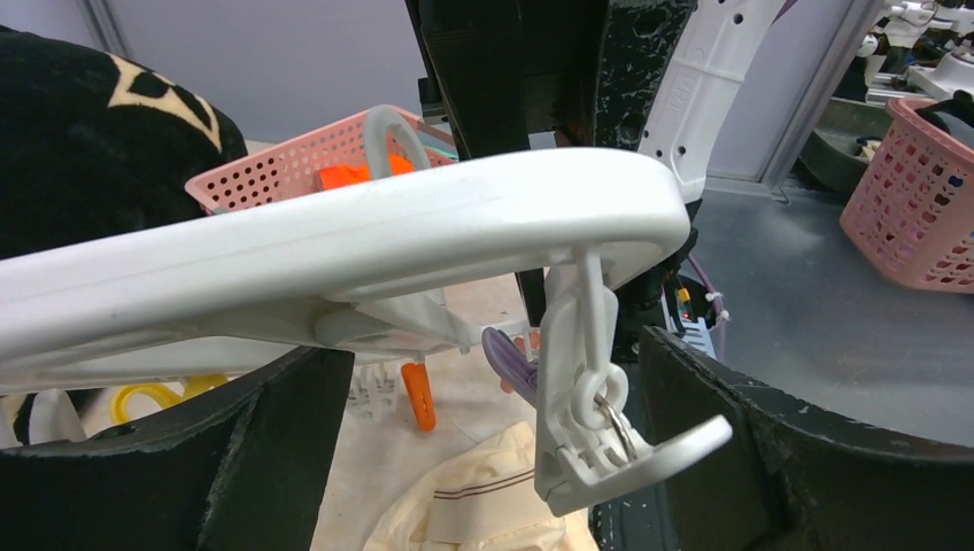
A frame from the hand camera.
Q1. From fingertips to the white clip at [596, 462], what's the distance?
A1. 62 mm

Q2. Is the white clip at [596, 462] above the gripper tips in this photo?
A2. no

